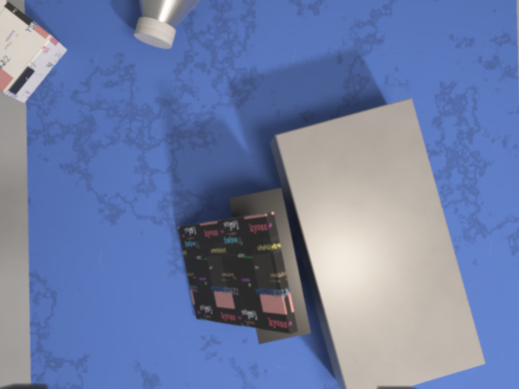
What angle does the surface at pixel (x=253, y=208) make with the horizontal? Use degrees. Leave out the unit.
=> 0
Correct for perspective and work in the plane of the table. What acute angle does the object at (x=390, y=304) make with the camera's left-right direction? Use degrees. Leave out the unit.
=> 74
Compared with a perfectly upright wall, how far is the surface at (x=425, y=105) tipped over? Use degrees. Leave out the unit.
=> 90
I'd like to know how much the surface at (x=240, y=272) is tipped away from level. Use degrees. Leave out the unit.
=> 59
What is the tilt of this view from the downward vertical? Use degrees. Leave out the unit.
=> 3
